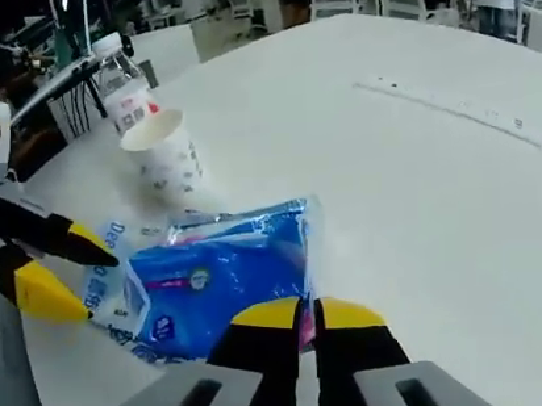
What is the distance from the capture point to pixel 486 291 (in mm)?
143

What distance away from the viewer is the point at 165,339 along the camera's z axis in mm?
153

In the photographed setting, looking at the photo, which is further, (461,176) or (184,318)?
(461,176)

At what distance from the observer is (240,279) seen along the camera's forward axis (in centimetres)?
15.6

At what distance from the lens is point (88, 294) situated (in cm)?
19.7

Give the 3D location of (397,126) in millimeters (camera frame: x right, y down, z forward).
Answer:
(146, -87, 290)

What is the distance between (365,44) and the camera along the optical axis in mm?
532

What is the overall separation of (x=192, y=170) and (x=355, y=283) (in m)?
0.176

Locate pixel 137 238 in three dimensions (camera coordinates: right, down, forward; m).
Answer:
(-0.124, 0.035, 0.237)

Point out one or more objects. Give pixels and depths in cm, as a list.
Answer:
- thin strip (450, 109): 29.3 cm
- pack (220, 279): 15.9 cm

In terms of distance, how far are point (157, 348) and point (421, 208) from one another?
22.8 centimetres

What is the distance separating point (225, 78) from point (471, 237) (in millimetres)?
508

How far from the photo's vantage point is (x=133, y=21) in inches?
151.11

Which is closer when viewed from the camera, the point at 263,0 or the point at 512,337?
the point at 512,337

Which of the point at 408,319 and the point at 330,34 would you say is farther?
the point at 330,34

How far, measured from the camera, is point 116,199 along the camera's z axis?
1.014 ft

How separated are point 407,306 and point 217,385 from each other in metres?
0.144

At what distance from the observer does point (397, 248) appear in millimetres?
188
